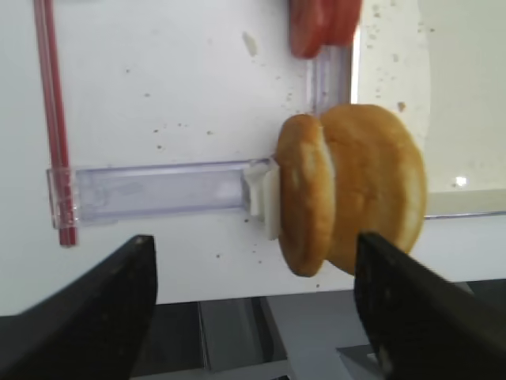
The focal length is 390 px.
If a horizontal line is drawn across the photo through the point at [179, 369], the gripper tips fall above it.
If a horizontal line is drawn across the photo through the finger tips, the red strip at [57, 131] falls above it.
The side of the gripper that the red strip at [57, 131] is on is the left.
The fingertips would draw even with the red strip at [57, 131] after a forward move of 14 centimeters.
